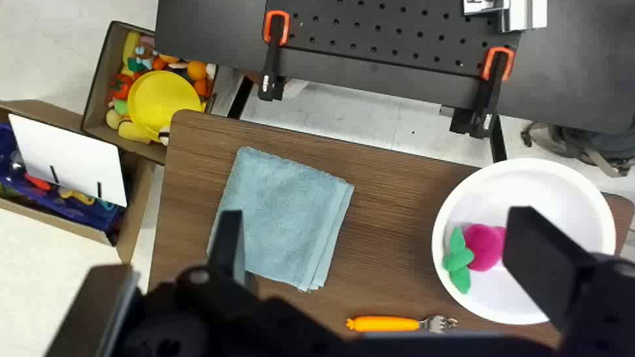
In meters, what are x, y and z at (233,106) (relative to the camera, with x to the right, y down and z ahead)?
(-0.210, -0.177, 1.182)

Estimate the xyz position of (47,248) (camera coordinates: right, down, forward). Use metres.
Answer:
(-0.831, 0.215, 1.451)

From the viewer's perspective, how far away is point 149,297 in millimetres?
113

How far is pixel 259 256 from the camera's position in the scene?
2.112 ft

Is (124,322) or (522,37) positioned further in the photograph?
(522,37)

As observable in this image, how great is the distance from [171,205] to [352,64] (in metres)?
0.329

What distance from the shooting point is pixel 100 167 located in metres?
1.194

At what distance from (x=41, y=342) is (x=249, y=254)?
1250 mm

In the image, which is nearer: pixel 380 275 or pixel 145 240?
pixel 380 275

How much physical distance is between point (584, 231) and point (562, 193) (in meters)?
0.050

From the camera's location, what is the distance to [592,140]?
3.375ft

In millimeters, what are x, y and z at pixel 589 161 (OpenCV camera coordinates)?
(628, -40, 1148)

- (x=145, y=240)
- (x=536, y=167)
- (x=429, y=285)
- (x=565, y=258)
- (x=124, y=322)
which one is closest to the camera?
(x=124, y=322)

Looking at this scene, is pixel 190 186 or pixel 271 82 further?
pixel 190 186

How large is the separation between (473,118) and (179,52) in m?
0.389

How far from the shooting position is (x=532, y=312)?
589 millimetres

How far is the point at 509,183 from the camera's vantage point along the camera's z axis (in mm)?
597

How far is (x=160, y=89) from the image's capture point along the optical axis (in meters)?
1.161

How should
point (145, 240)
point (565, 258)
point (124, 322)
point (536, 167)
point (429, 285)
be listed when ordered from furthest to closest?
point (145, 240), point (429, 285), point (536, 167), point (565, 258), point (124, 322)

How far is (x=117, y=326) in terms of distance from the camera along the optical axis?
3.71 inches

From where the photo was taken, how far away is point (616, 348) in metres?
0.086

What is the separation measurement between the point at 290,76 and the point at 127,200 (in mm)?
833

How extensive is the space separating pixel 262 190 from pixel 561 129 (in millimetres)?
881
